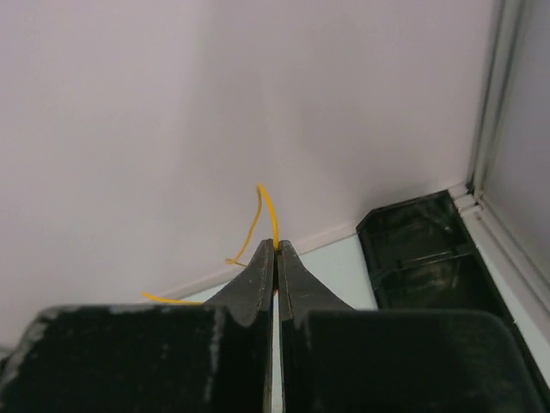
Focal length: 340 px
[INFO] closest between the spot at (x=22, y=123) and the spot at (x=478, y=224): the spot at (x=22, y=123)
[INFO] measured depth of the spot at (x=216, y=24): 37.1 centimeters
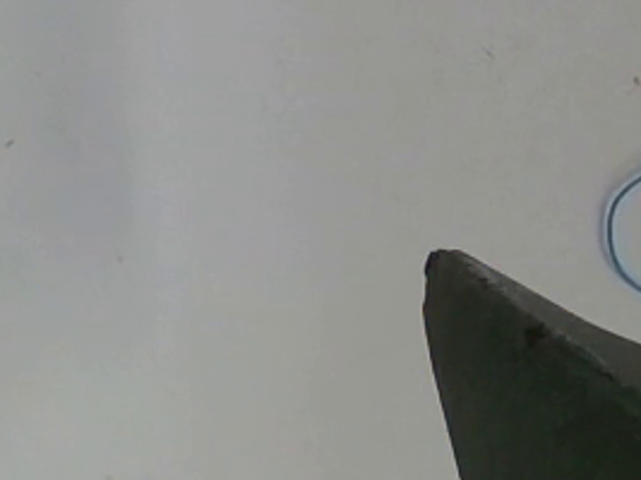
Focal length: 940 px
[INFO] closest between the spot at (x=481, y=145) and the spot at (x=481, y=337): the spot at (x=481, y=337)
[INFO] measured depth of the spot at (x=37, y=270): 31.6 centimeters
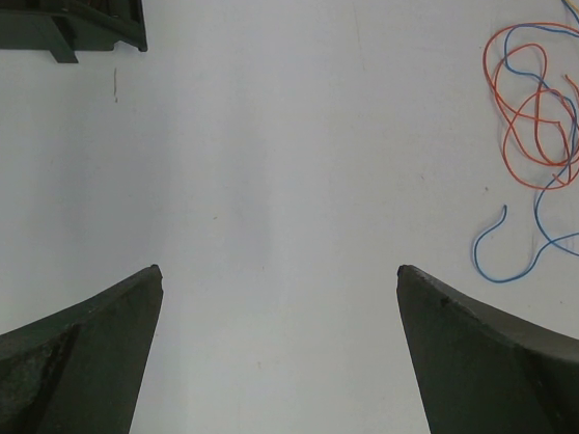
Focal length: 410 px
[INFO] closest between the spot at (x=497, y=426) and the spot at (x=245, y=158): the spot at (x=497, y=426)
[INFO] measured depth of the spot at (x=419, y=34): 37.4 centimeters
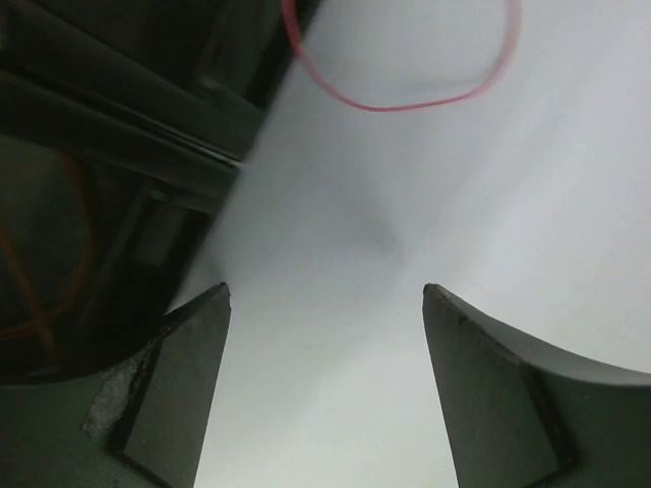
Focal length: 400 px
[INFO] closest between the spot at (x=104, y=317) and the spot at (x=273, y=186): the spot at (x=104, y=317)
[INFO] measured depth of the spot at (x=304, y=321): 16.5 centimeters
